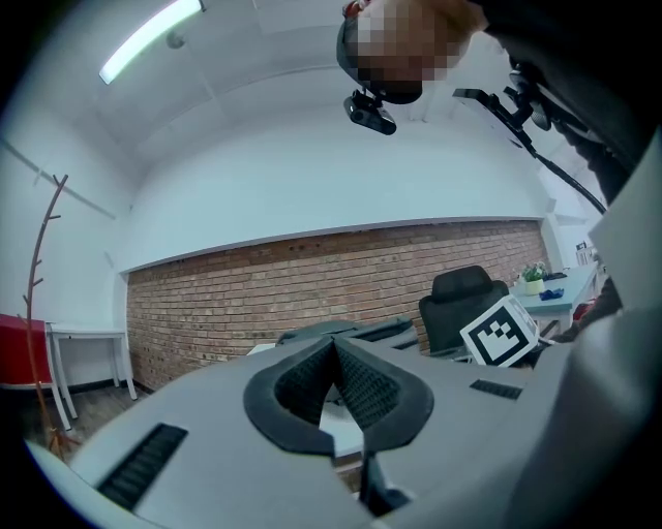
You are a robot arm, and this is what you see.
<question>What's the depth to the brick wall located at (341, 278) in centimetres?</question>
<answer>107.4 centimetres</answer>
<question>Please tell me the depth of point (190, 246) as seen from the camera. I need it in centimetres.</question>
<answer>102.1 centimetres</answer>
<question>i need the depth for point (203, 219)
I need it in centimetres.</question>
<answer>107.4 centimetres</answer>
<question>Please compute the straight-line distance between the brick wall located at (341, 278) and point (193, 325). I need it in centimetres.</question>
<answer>128.5 centimetres</answer>
